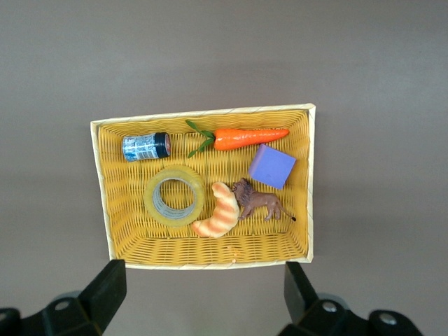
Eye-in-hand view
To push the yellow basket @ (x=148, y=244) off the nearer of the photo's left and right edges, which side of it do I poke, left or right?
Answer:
Right.
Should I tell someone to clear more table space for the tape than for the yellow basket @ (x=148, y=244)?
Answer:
No.
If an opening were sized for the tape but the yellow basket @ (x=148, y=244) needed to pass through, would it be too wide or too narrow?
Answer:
Too narrow.
